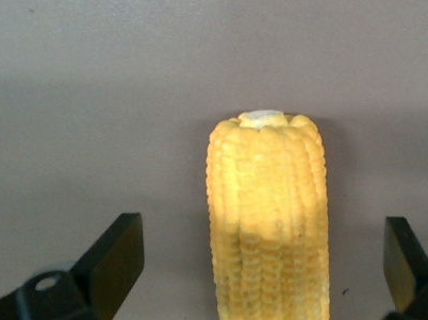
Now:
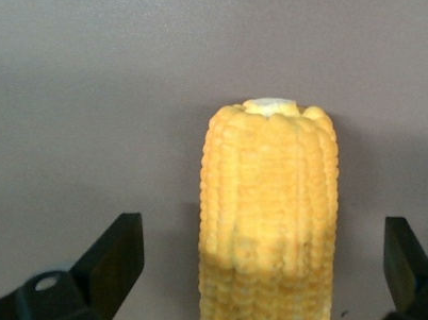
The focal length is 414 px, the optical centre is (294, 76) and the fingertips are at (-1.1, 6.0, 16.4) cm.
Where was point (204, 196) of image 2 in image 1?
[211, 201]
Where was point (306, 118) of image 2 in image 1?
[292, 127]
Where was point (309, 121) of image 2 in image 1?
[295, 130]
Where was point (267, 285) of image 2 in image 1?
[270, 272]
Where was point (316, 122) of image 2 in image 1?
[302, 130]
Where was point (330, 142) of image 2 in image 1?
[315, 146]
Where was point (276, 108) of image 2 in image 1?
[265, 121]
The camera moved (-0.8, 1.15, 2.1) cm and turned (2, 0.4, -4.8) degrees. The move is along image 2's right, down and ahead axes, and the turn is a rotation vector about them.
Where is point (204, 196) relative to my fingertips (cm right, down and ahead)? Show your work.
In image 1: (211, 201)
Lens distortion: small
Without the rotation = (211, 201) rotated by (-2, -0.4, 4.8) degrees = (196, 209)
Shift in y = 209 - 196 = 13 px
Pixels from centre = 209 - 76 = 133 px
Depth = (focal length × move down - pixels from centre × move ahead) / shift = (414 × 1.15 - 133 × 2.1) / 13 = (476.1 - 279.3) / 13 = 196.8 / 13 = 15.1 cm
Right of the camera = (x - centre x) × depth / focal length = (204 - 294) × 15.1 / 414 = -3.3 cm
Down from the camera = (y - centre y) × depth / focal length = (196 - 76) × 15.1 / 414 = 4.4 cm
From the fingertips = (right, down, depth) - fingertips = (-3.3, 4.4, 15.1) - (-1.1, 6.0, 16.4) = (-2.2, -1.6, -1.3) cm
Between the fingers? maybe
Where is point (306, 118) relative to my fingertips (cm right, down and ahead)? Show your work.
In image 1: (292, 127)
Lens distortion: small
Without the rotation = (292, 127) rotated by (-2, -0.4, 4.8) degrees = (284, 141)
Shift in y = 141 - 118 = 23 px
Pixels from centre = 141 - 76 = 65 px
Depth = (focal length × move down - pixels from centre × move ahead) / shift = (414 × 1.15 - 65 × 2.1) / 23 = (476.1 - 136.5) / 23 = 339.6 / 23 = 14.8 cm
Right of the camera = (x - centre x) × depth / focal length = (306 - 294) × 14.8 / 414 = 0.4 cm
Down from the camera = (y - centre y) × depth / focal length = (118 - 76) × 14.8 / 414 = 1.5 cm
From the fingertips = (right, down, depth) - fingertips = (0.4, 1.5, 14.8) - (-1.1, 6.0, 16.4) = (1.5, -4.5, -1.6) cm
Between the fingers? no
